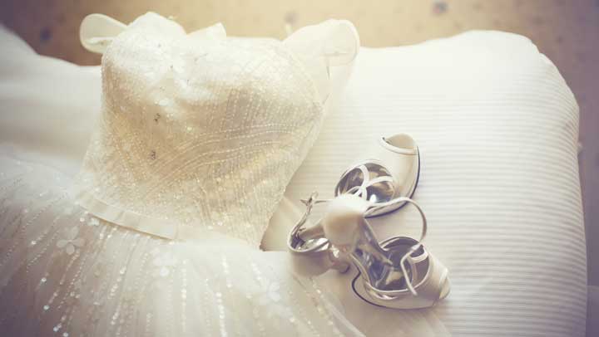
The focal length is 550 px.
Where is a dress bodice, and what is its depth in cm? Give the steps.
Position in the image: (196, 130)
Edges: (76, 188), (324, 70)
Apparent size = √((324 - 76)² + (188 - 70)²) = 275 px
True size ≈ 35.2 cm
Distance = focal length × true size / apparent size = 550 × 35.2 / 275 = 70.4 cm
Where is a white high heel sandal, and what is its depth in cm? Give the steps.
Position in the image: (365, 185)
Edges: (294, 265), (415, 144)
Apparent size = √((415 - 294)² + (265 - 144)²) = 171 px
True size ≈ 23.9 cm
Distance = focal length × true size / apparent size = 550 × 23.9 / 171 = 76.9 cm
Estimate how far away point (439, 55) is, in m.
0.858
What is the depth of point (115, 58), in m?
0.721
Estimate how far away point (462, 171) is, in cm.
75.6
